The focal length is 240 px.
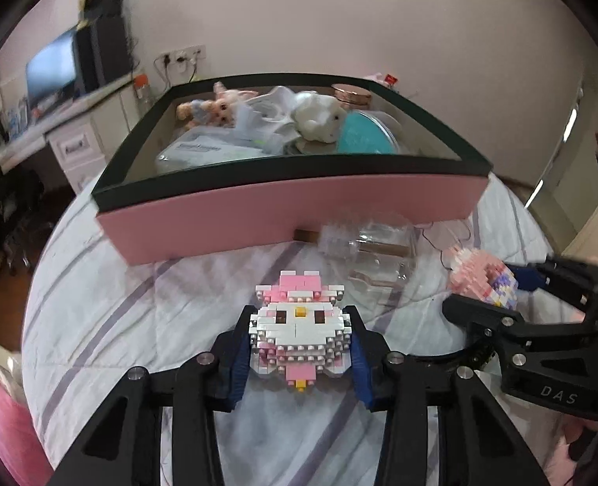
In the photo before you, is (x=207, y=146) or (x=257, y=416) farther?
(x=207, y=146)

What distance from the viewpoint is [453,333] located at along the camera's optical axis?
11.6 centimetres

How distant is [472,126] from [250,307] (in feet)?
6.820

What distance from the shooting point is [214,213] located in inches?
4.75

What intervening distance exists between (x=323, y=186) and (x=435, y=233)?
0.105 m

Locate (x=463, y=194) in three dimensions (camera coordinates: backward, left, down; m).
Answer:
(-0.158, -0.132, -0.039)

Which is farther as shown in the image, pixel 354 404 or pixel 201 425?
pixel 354 404

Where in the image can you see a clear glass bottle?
(374, 247)

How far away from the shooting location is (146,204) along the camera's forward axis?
104 millimetres

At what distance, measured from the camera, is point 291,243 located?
150mm

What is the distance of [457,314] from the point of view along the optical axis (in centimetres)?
11.6

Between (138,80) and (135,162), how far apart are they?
4.026 ft

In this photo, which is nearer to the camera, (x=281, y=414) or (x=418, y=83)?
(x=281, y=414)

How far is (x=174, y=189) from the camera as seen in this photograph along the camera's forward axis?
10.5 centimetres

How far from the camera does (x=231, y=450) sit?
7.3cm

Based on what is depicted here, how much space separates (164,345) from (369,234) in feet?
0.434

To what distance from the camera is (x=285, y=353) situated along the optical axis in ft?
0.295

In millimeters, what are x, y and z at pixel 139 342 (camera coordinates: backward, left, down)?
(-99, 85, 52)
